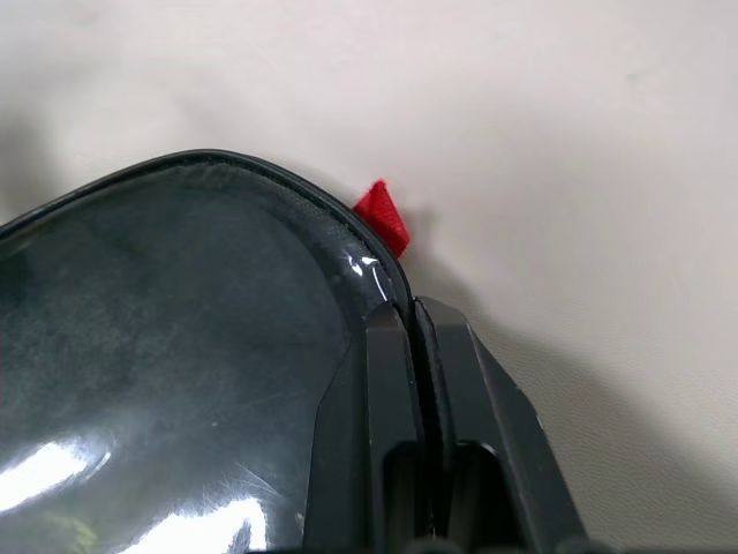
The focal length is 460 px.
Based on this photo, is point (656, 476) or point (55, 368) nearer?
point (656, 476)

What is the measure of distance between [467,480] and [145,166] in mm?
141

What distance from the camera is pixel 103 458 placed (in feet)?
0.38

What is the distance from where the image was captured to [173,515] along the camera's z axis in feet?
0.34

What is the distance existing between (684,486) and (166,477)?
11.5cm

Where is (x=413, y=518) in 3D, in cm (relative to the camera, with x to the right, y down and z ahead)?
(0.7, 3.4, 6.4)

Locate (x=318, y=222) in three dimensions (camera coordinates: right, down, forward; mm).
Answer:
(-12, -14, 120)

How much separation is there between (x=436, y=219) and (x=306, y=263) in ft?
0.14

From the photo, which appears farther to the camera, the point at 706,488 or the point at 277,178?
the point at 277,178

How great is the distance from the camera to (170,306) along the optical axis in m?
0.13

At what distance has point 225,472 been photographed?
4.07 inches

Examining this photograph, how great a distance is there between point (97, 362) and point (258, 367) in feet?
0.17

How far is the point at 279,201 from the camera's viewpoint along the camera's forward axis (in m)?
0.13

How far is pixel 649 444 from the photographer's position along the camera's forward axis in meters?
0.10

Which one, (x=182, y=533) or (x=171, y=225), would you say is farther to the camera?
(x=171, y=225)

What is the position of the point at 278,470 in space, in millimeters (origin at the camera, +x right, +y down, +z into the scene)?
(-19, 42, 99)

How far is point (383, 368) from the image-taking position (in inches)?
2.75

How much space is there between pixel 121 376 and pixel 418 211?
0.10 meters

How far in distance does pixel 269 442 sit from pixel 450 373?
5.4 cm

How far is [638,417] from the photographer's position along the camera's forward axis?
0.10m

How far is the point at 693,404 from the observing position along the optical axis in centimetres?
10.2
